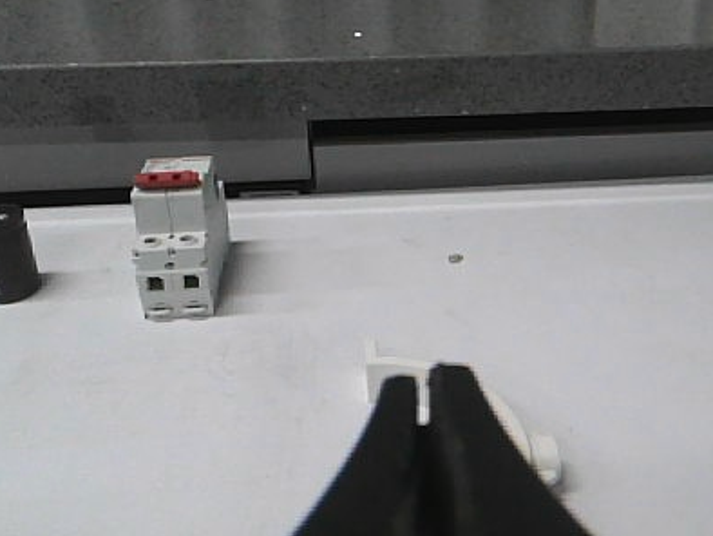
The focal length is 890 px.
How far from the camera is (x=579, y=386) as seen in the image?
0.412m

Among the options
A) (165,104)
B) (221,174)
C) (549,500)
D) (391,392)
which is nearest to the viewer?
(549,500)

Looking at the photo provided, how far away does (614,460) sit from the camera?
0.370 metres

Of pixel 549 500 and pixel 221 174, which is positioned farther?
pixel 221 174

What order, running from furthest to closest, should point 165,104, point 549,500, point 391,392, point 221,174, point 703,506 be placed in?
point 221,174 → point 165,104 → point 703,506 → point 391,392 → point 549,500

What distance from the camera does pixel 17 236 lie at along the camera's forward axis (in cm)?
47.9

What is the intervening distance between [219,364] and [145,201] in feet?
0.300

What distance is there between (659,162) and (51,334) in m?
0.395

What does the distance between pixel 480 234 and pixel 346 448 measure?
7.74 inches

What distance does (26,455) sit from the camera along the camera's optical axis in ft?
1.293

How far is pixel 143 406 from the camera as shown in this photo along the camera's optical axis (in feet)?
1.368

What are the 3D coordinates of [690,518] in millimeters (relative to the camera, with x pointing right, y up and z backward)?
(127, -95, -343)

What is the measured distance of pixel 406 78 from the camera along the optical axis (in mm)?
536

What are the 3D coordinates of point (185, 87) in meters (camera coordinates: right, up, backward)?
(-0.103, 0.109, -0.539)

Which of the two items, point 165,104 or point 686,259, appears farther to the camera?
point 165,104

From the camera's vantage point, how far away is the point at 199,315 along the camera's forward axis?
477 millimetres

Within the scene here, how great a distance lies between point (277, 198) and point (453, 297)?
0.546 feet

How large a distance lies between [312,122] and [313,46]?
0.054 metres

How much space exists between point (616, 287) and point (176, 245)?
235 mm

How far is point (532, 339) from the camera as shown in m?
0.444

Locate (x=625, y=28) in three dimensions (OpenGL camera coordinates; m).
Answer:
(0.176, 0.157, -0.565)

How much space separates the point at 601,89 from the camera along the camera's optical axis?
0.538 m
